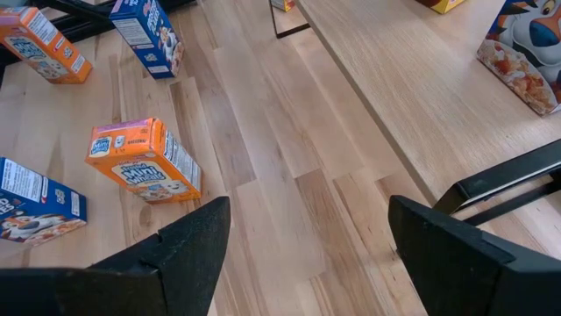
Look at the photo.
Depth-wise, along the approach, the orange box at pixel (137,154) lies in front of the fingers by 16.2 cm.
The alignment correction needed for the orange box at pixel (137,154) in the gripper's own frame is 15.5 cm to the left and 3.7 cm down.
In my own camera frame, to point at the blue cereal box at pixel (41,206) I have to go down.
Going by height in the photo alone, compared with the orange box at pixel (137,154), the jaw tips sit lower.
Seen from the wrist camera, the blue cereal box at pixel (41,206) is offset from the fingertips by 28.6 cm to the left.
